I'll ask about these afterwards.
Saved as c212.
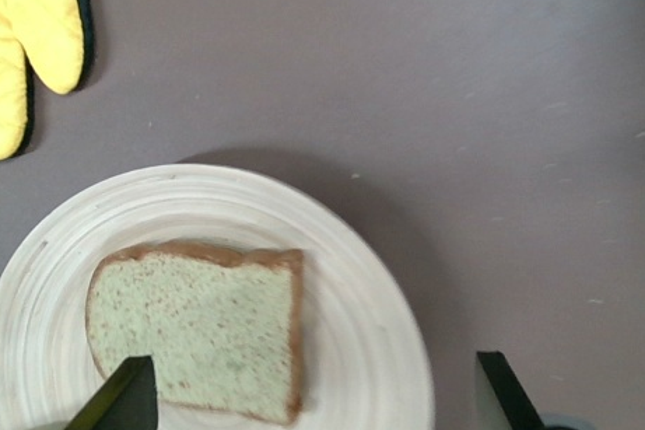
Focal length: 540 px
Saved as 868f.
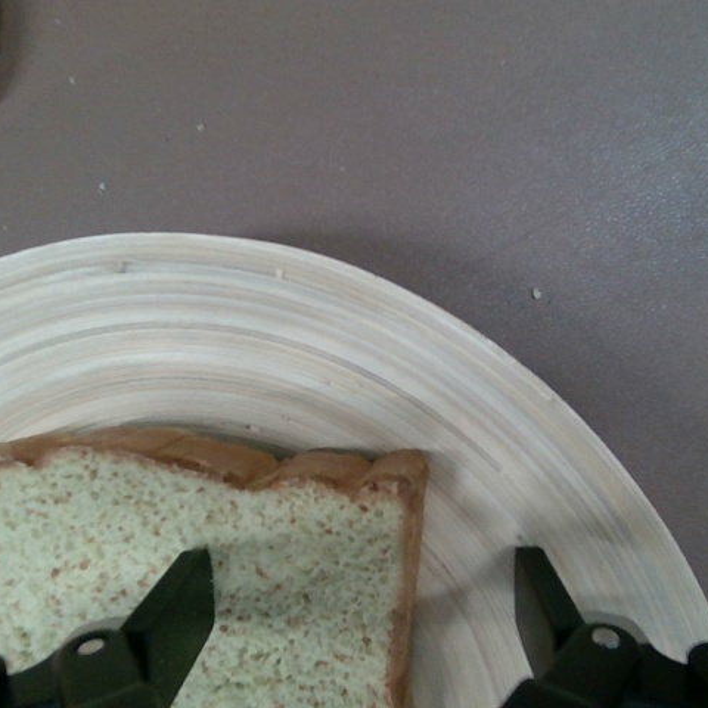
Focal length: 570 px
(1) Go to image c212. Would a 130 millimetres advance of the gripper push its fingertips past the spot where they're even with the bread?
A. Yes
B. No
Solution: B
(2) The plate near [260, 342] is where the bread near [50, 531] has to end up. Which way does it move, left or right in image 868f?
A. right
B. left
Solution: A
